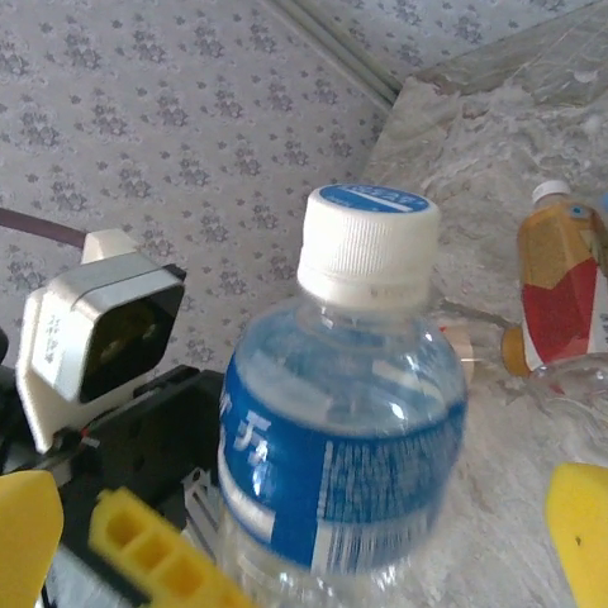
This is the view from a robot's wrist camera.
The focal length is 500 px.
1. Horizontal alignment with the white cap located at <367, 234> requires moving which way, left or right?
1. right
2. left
1. right
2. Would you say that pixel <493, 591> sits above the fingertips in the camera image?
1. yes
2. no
2. no
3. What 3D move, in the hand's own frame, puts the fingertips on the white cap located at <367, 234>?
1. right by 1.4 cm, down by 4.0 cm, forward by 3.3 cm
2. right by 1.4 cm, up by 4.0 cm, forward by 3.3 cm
2. right by 1.4 cm, up by 4.0 cm, forward by 3.3 cm
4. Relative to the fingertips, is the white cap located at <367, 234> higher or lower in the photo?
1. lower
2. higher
2. higher
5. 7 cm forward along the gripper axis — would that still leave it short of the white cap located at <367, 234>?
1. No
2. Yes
1. No
